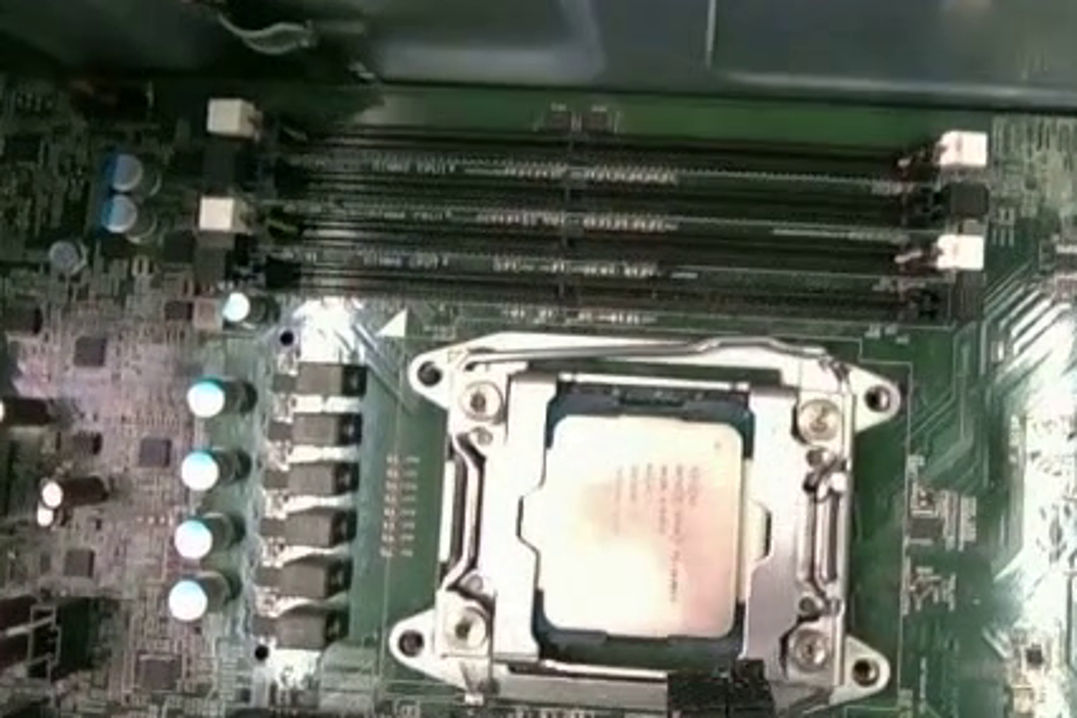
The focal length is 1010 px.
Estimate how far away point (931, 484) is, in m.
0.208
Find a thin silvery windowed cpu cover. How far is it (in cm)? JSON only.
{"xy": [486, 519], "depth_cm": 20.4}
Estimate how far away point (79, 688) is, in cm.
20.9
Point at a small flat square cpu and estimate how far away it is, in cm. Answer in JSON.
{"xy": [645, 517], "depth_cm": 20.1}
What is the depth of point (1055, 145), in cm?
21.4
